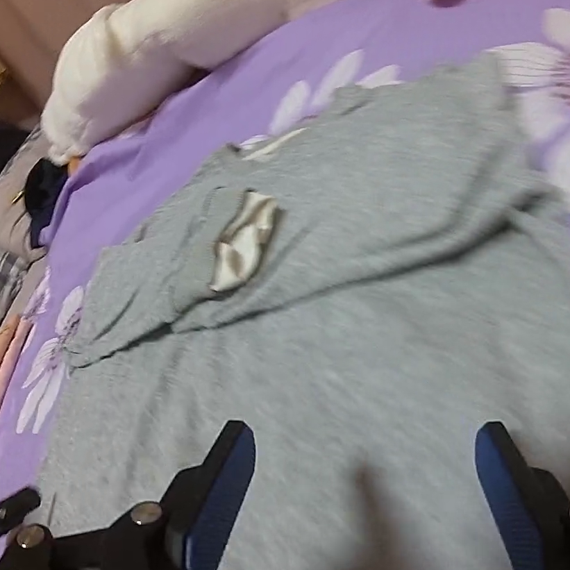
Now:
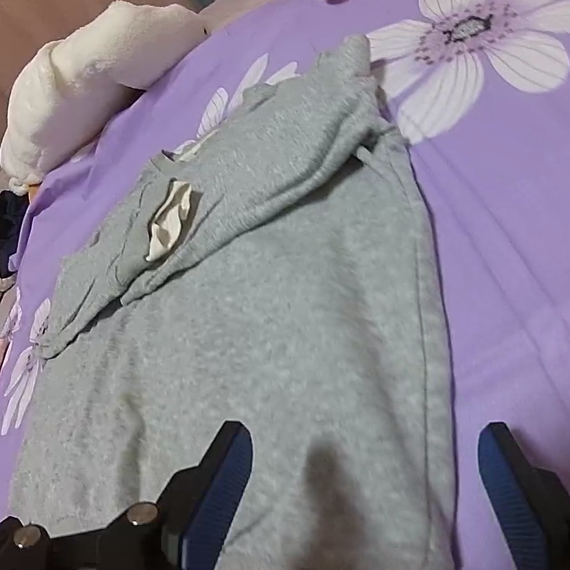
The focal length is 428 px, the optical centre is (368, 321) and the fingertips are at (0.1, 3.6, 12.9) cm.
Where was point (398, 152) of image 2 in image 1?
[563, 226]
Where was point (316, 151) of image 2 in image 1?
[456, 198]
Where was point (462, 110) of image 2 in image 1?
out of view
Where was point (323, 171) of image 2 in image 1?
[469, 232]
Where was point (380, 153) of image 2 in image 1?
[540, 222]
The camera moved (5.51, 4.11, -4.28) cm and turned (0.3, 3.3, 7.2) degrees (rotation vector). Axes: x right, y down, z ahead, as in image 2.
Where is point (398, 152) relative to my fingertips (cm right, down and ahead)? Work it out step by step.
Match in image 1: (563, 226)
Lens distortion: too large to triangulate
Depth by eye ≈ 21.5 cm
Right of the camera ≈ 1.6 cm
Down from the camera ≈ -9.0 cm
From the fingertips = (right, down, depth) - fingertips = (1.6, -9.0, 21.5) - (0.1, 3.6, 12.9) = (1.5, -12.6, 8.6) cm
Between the fingers? no
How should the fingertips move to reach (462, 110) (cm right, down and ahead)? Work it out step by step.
Match in image 1: out of view, so can't triangulate
Depth by eye ≈ 22.4 cm
Right of the camera ≈ 5.5 cm
Down from the camera ≈ -12.3 cm
From the fingertips = (right, down, depth) - fingertips = (5.5, -12.3, 22.4) - (0.1, 3.6, 12.9) = (5.4, -15.9, 9.5) cm
Between the fingers? no
